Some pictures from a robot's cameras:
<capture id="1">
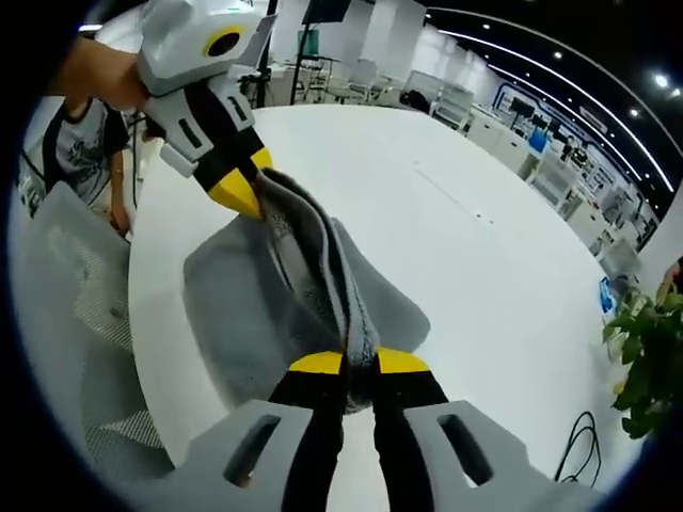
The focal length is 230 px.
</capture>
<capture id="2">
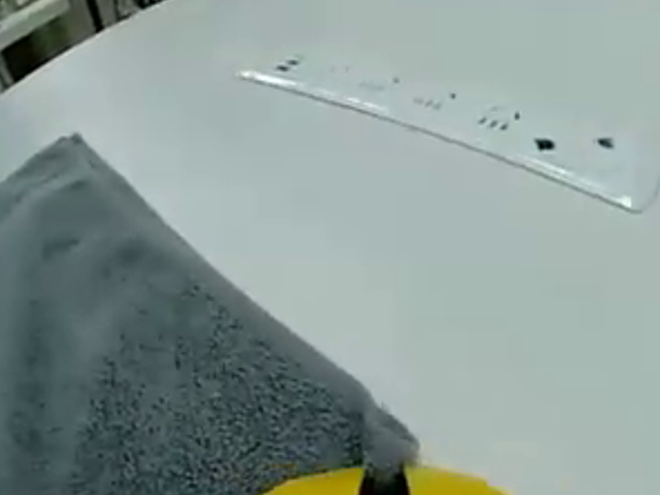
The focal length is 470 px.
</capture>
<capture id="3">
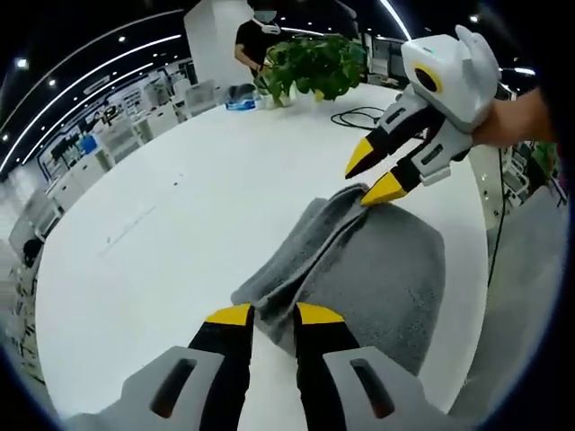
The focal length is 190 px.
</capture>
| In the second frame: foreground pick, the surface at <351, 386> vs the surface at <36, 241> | The surface at <351, 386> |
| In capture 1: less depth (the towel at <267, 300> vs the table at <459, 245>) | The towel |
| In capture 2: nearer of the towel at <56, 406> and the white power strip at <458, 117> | The towel |
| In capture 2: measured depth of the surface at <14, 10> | 203.2 cm |
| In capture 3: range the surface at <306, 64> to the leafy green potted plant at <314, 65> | 2.6 cm |
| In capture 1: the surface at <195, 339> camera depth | 16.6 cm |
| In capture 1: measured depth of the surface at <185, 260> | 21.6 cm |
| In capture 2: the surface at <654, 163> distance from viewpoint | 19.7 cm |
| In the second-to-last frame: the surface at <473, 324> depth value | 15.8 cm |
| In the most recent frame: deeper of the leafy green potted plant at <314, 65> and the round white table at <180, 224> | The leafy green potted plant |
